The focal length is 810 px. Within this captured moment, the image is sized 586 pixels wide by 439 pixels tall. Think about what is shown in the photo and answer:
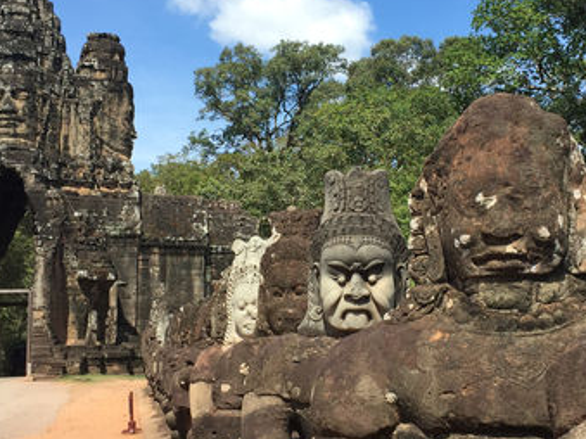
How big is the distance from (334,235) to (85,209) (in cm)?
2372

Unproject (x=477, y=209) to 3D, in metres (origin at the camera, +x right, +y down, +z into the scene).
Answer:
(0.62, -0.03, 2.71)

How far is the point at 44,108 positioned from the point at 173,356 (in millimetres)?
20143

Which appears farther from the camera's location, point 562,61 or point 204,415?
point 562,61

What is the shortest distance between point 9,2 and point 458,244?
94.0 feet

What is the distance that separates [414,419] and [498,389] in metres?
0.32

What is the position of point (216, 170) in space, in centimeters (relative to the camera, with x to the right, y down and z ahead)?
(-405, -265, 4363)

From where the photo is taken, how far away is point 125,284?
27030mm

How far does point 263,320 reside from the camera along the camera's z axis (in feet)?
18.4

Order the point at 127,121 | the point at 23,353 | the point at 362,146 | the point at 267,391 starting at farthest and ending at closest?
the point at 23,353
the point at 127,121
the point at 362,146
the point at 267,391

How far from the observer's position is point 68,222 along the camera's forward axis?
85.5 feet

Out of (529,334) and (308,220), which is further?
(308,220)

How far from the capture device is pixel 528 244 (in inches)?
105

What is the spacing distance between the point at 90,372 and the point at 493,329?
23301mm

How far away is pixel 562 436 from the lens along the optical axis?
1591mm

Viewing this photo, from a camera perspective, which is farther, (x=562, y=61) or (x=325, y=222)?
(x=562, y=61)

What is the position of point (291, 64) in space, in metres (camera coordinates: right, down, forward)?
(-0.07, -7.66, 40.02)

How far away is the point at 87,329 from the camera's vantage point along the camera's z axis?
25096mm

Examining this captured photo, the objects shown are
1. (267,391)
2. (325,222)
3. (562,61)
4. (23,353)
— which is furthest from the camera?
(23,353)

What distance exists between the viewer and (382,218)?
4842 mm

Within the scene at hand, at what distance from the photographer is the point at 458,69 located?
19291mm

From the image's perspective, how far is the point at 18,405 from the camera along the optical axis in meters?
17.5

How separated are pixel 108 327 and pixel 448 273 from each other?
23.5 metres
